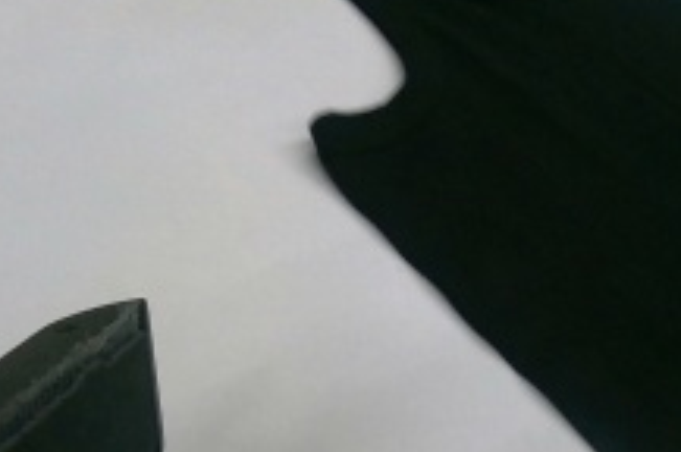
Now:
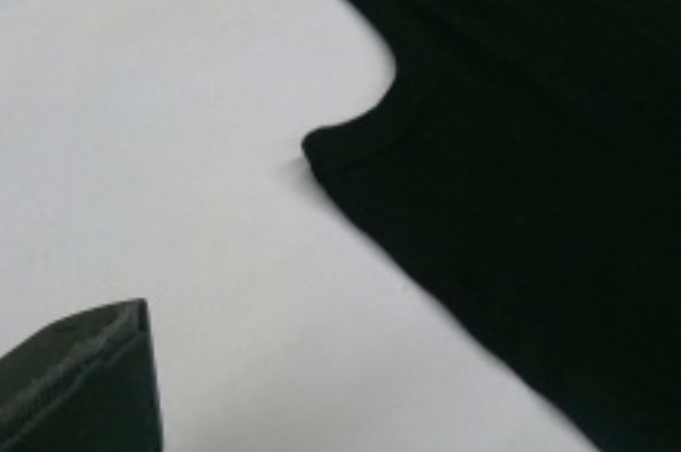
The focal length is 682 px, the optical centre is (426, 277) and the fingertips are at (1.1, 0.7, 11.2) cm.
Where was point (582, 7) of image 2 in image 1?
[584, 46]
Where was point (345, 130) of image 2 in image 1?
[353, 122]
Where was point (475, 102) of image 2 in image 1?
[480, 113]
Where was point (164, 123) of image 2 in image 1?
[172, 94]
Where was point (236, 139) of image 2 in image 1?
[244, 116]
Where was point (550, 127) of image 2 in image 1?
[550, 144]
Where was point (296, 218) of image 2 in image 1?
[299, 195]
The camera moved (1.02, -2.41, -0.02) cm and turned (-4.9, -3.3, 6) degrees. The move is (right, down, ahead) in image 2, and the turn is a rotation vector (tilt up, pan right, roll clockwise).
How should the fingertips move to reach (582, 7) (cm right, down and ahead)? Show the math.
In image 1: (584, 46)
Lens distortion: small
Without the rotation = (584, 46) rotated by (4.9, 3.3, -6) degrees = (603, -43)
Shift in y = -43 − 7 = -50 px
Pixels from centre = -43 − 277 = -320 px
Depth = (focal length × move down − pixels from centre × move ahead) / shift = (682 × (-2.41) − (-320) × (-0.02)) / (-50) = (-1643.62 − 6.4) / (-50) = -1650.02 / (-50) = 33.0 cm
Right of the camera = (x − centre x) × depth / focal length = (582 − 426) × 33.0 / 682 = 7.5 cm
Down from the camera = (y − centre y) × depth / focal length = (7 − 277) × 33.0 / 682 = -13.1 cm
Offset = (right, down, depth) − fingertips = (7.5, -13.1, 33.0) − (1.1, 0.7, 11.2) = (6.4, -13.8, 21.8) cm
Would the fingertips close on that exact spot? no
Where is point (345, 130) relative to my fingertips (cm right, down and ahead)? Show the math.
In image 1: (353, 122)
Lens distortion: small
Without the rotation = (353, 122) rotated by (4.9, 3.3, -6) degrees = (372, 67)
Shift in y = 67 − 130 = -63 px
Pixels from centre = 67 − 277 = -210 px
Depth = (focal length × move down − pixels from centre × move ahead) / shift = (682 × (-2.41) − (-210) × (-0.02)) / (-63) = (-1643.62 − 4.2) / (-63) = -1647.82 / (-63) = 26.2 cm
Right of the camera = (x − centre x) × depth / focal length = (345 − 426) × 26.2 / 682 = -3.1 cm
Down from the camera = (y − centre y) × depth / focal length = (130 − 277) × 26.2 / 682 = -5.6 cm
Offset = (right, down, depth) − fingertips = (-3.1, -5.6, 26.2) − (1.1, 0.7, 11.2) = (-4.2, -6.3, 15.0) cm
Would the fingertips close on that exact spot? no
